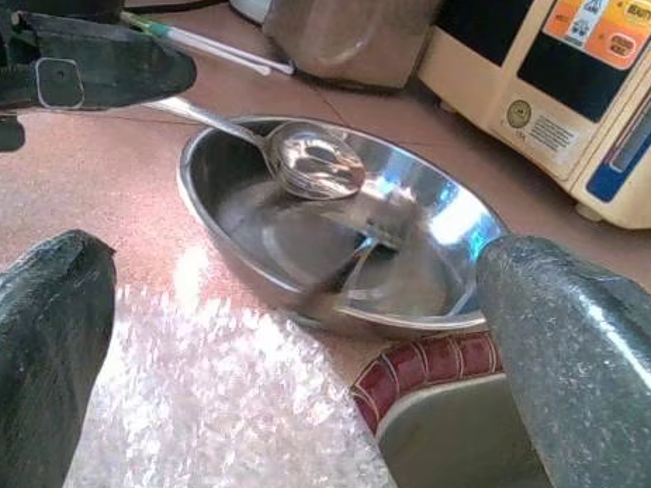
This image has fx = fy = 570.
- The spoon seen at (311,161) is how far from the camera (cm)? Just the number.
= 29.9
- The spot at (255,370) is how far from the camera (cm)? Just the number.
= 16.5
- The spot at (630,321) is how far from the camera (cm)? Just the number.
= 7.0
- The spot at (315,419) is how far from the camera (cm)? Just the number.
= 16.0
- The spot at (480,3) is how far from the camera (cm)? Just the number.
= 42.7
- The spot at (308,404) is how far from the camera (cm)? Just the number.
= 16.4
